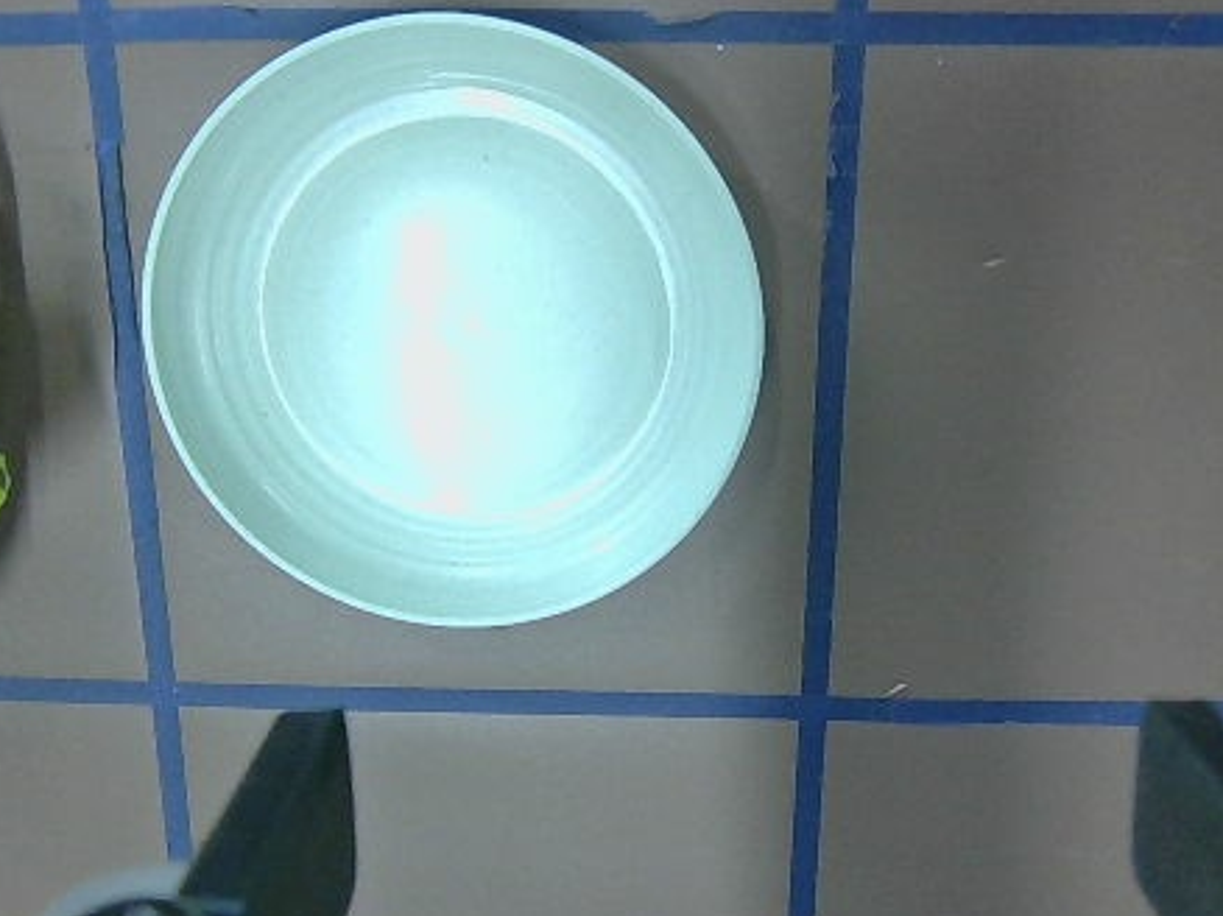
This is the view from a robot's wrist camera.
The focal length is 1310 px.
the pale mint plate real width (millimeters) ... 196
